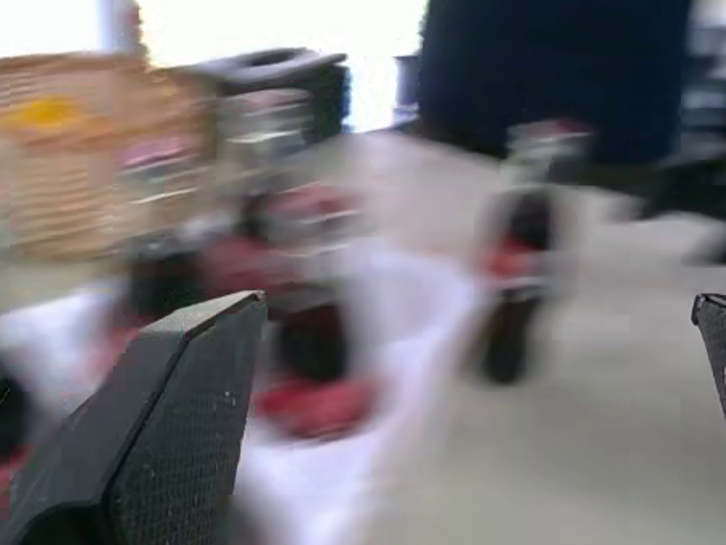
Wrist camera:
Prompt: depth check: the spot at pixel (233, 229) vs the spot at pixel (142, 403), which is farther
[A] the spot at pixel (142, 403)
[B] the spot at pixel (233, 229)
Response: B

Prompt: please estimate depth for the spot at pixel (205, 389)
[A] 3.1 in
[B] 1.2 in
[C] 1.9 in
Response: A

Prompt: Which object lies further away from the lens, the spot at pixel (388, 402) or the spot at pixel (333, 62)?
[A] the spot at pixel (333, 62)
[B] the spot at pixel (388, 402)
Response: A

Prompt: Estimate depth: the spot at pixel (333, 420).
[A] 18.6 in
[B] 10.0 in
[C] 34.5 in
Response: B

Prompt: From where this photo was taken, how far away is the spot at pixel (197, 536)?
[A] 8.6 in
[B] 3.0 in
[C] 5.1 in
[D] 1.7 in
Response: B

